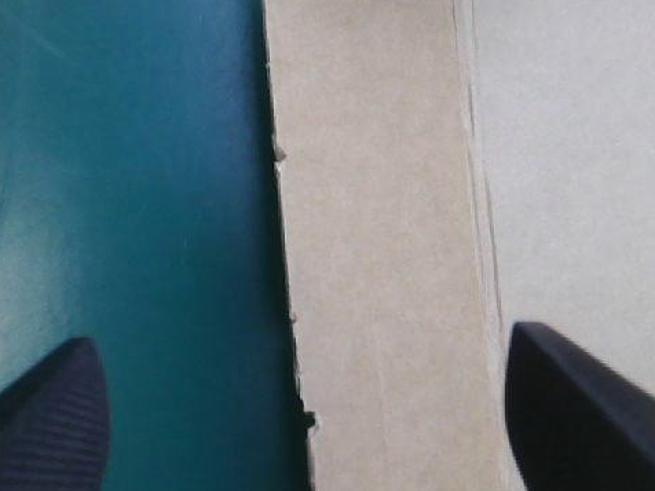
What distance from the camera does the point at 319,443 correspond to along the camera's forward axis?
0.727ft

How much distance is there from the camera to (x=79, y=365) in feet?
0.347

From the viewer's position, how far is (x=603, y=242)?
294mm

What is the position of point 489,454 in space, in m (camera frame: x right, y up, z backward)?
(0.066, -0.085, -0.290)

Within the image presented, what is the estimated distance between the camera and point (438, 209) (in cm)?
28.4

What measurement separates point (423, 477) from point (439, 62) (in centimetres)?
16.4

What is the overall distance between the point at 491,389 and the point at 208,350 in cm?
11.8

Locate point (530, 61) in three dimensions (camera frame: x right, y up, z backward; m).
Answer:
(0.085, 0.078, -0.288)

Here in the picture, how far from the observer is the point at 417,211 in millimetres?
281

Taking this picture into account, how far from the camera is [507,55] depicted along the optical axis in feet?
0.941

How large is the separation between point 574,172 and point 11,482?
10.16 inches

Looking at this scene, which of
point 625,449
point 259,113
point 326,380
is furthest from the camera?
point 259,113

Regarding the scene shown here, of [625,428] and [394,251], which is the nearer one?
[625,428]

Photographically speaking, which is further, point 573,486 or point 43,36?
point 43,36

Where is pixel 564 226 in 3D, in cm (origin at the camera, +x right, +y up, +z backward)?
(9.9, 0.8, -29.1)

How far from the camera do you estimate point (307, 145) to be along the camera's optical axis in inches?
9.41

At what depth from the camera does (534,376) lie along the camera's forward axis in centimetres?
10.9

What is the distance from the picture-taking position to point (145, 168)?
268mm

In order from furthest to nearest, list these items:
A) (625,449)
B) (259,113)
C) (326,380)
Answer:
(259,113) > (326,380) > (625,449)

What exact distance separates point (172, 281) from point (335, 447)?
0.094 meters

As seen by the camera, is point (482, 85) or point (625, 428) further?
point (482, 85)

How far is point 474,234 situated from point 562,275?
4.1 cm

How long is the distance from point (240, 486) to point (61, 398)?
0.634 feet
